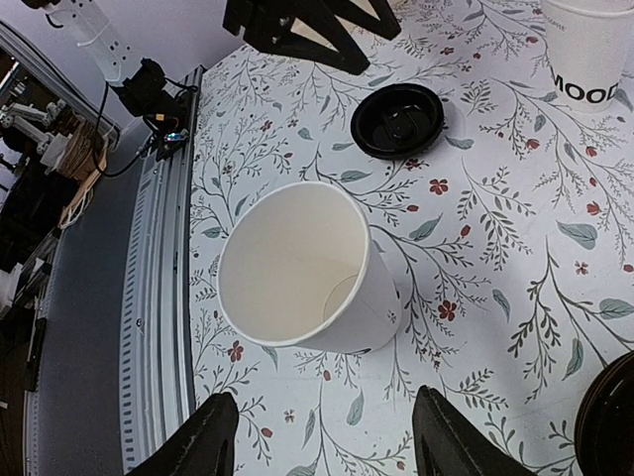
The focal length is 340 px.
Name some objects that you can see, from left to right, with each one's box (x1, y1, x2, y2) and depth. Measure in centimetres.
1. white cup: [218, 182, 401, 354]; 22.6 cm
2. small black bowl: [351, 83, 444, 160]; 31.4 cm

